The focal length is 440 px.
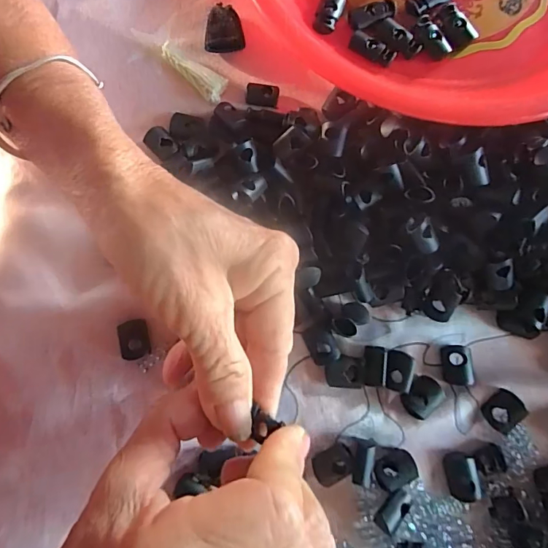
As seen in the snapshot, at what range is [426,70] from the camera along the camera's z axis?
0.823ft

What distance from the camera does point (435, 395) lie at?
246 mm

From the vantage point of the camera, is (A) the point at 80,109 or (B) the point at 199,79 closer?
(A) the point at 80,109

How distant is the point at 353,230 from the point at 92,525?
0.557 feet

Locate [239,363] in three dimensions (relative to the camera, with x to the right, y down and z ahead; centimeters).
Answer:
(-1.4, 3.2, 18.1)

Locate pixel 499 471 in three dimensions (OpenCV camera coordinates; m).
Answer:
(0.113, 0.095, 0.254)

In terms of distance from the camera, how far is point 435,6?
9.67 inches

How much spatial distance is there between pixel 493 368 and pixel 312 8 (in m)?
0.233

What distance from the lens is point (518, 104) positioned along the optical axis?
227 millimetres

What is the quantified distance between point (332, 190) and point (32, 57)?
167mm

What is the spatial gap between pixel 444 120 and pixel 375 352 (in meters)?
0.129

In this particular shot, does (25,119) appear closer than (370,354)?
Yes

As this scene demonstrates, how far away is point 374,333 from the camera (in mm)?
256

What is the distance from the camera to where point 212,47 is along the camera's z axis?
24.5 cm

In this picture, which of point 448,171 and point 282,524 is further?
point 448,171

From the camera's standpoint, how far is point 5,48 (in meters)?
0.187

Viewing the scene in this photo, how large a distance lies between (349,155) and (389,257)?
6.1cm

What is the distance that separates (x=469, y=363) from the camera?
251 millimetres

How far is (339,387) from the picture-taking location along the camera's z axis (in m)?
0.249

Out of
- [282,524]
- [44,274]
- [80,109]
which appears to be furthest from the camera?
[44,274]

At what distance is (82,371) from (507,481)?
0.225m

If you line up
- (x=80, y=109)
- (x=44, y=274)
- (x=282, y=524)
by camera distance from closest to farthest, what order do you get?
1. (x=282, y=524)
2. (x=80, y=109)
3. (x=44, y=274)

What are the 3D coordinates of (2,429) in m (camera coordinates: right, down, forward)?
(-0.141, 0.076, 0.235)
